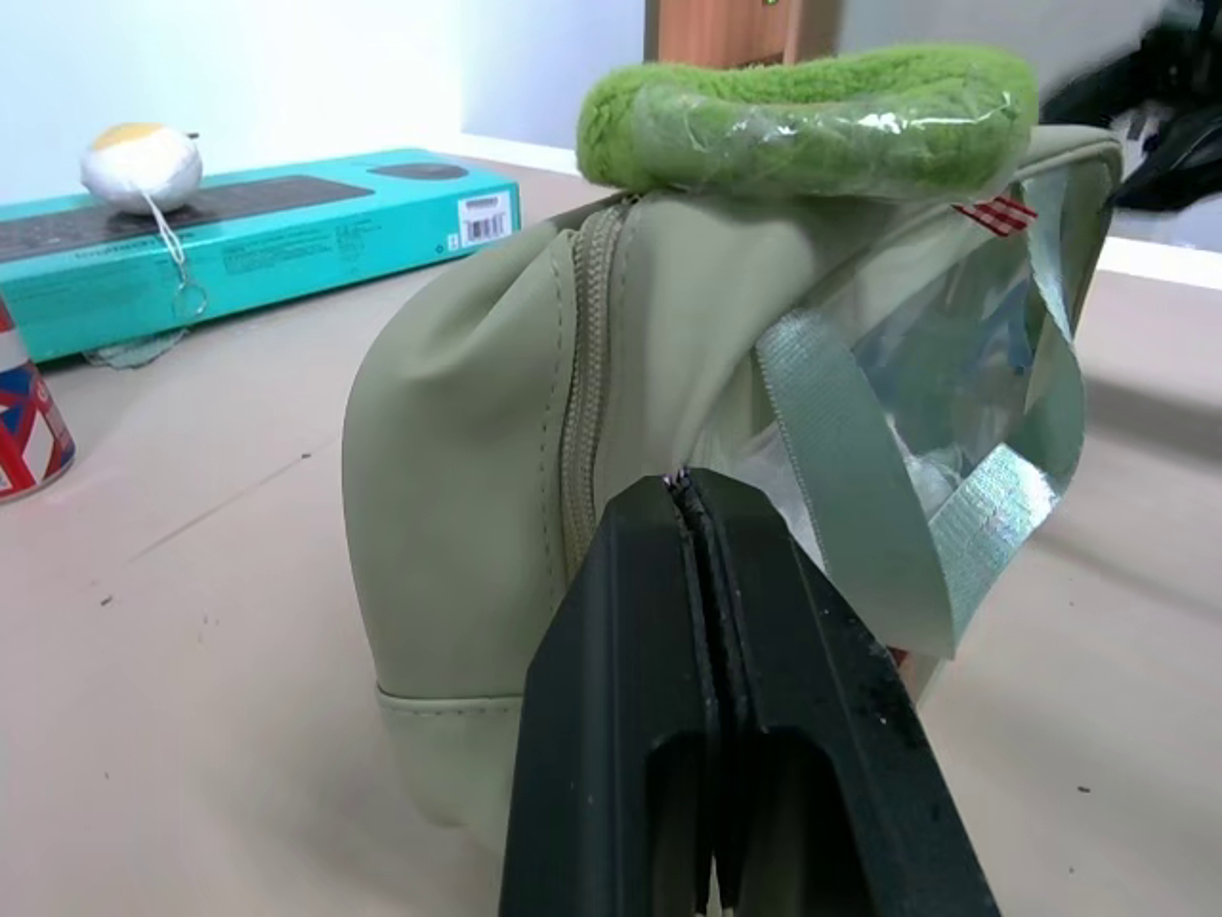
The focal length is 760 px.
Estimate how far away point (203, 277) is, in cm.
42.8
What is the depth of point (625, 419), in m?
0.12
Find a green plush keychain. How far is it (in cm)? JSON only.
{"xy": [927, 123], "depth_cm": 11.8}
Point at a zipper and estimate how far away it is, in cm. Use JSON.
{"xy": [600, 230], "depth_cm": 12.6}
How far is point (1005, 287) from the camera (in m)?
0.19
